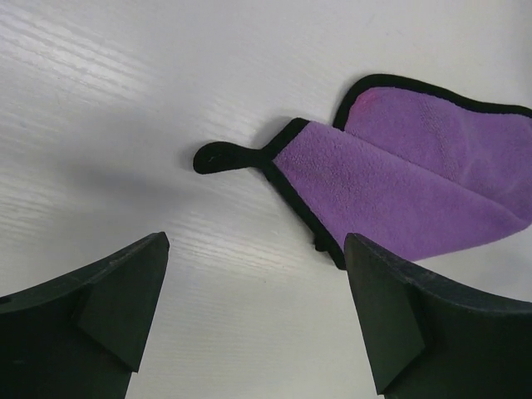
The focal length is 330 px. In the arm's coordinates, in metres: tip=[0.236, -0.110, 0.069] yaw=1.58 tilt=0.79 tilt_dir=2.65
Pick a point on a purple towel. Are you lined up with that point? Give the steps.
Purple towel: pixel (420, 168)
Where the gripper would land if it went straight down: (218, 212)
Error right in the picture ~ 0.165 m
Error up in the picture ~ 0.019 m
Picture right, in the arm's axes = (cos(yaw), sin(yaw)) = (cos(1.58), sin(1.58)) = (-0.009, 1.000)
Picture up, in the arm's axes = (-sin(yaw), cos(yaw)) = (-1.000, -0.009)
Move = error right * picture right + error up * picture up = 0.165 * (-0.009, 1.000) + 0.019 * (-1.000, -0.009) = (-0.020, 0.165) m
Target = tip + move = (0.236, -0.110) + (-0.020, 0.165) = (0.216, 0.055) m
Length of the move = sqrt((-0.020)**2 + 0.165**2) = 0.166 m
Lined up (within 0.02 m)? 0.166 >= 0.02, so no
